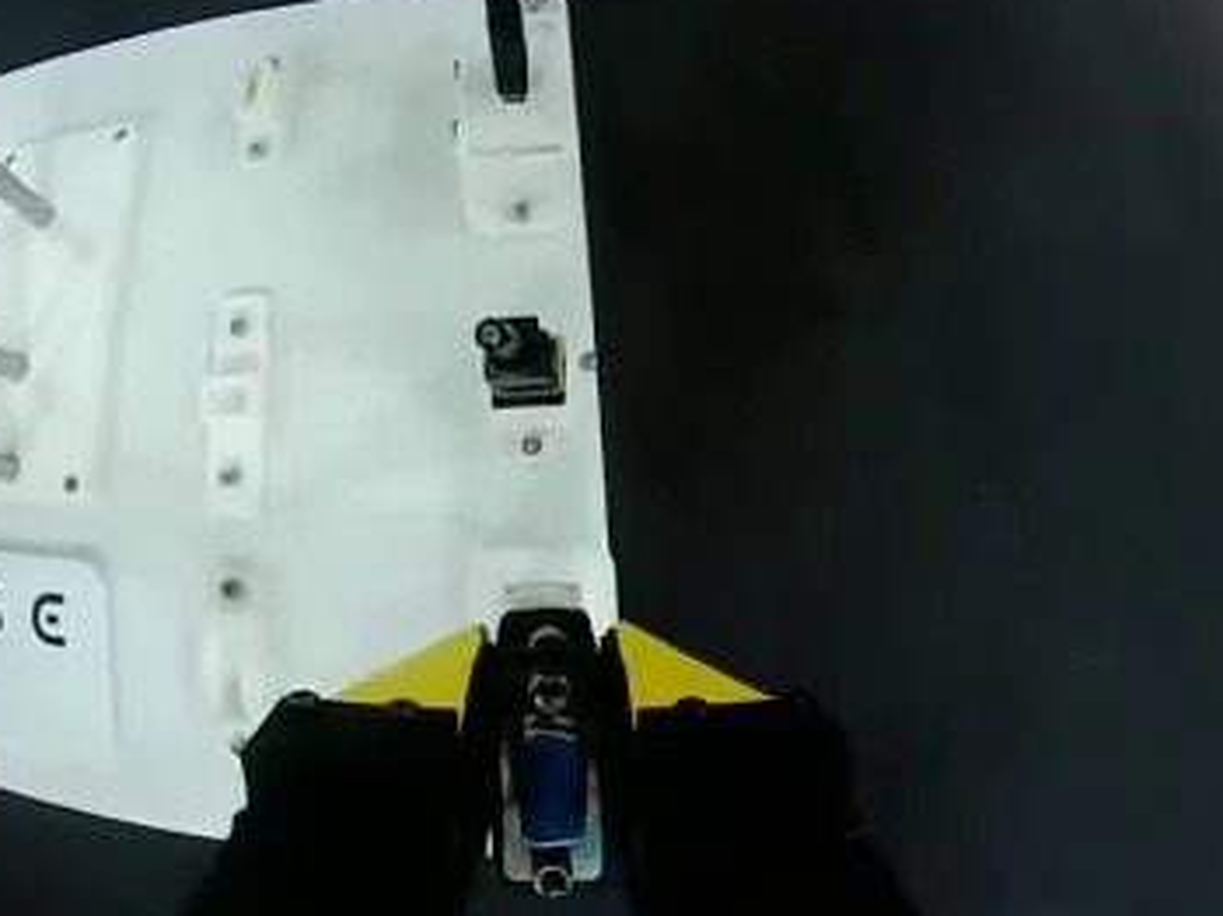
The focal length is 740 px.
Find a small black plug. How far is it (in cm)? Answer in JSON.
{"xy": [515, 361], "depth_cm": 16.0}
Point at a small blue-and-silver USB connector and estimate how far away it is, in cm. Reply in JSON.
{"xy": [550, 781], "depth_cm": 9.2}
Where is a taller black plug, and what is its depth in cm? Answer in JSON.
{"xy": [508, 36], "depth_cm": 16.1}
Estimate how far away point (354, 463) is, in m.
0.176
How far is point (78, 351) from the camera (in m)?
0.178
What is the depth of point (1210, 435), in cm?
18.4
